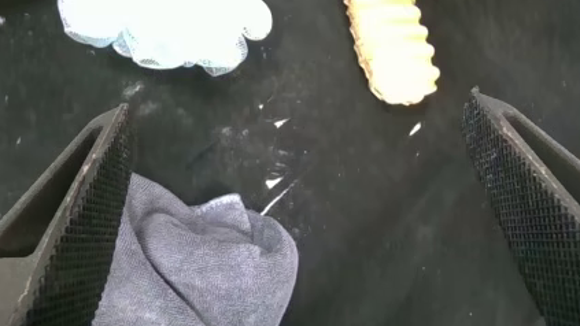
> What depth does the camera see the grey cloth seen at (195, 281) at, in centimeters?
22.2 cm
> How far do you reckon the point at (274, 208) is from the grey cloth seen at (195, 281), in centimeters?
9.6 cm
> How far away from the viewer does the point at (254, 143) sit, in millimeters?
312 mm
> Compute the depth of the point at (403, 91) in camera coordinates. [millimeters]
358 mm
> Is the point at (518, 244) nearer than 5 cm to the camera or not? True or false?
false
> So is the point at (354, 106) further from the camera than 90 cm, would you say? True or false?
false
